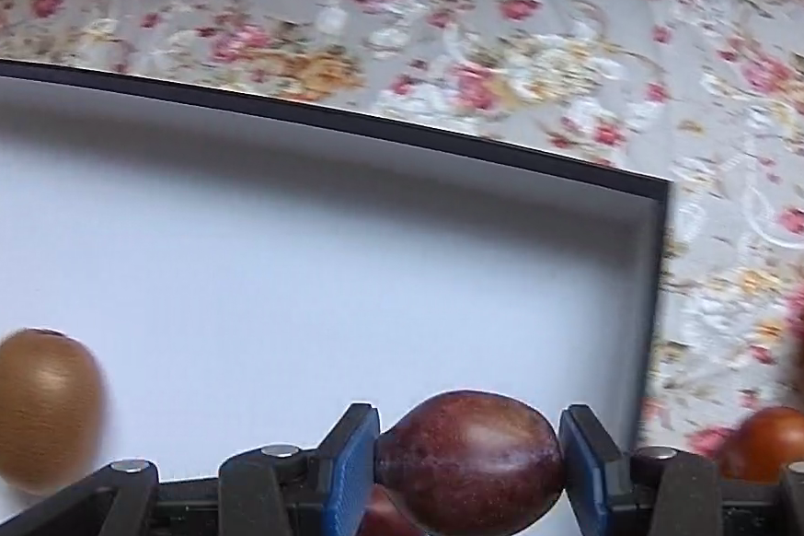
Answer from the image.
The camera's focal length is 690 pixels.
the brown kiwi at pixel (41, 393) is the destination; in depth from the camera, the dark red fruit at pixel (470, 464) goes farther
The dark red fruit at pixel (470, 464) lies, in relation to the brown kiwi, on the right side of it in the image.
